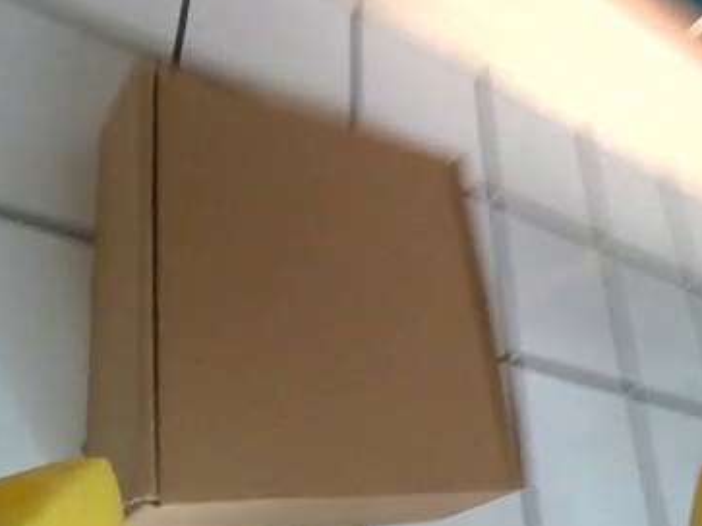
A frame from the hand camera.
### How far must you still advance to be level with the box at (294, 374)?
13.5 centimeters.

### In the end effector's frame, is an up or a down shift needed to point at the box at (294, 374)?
Down.

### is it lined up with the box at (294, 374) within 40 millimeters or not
No

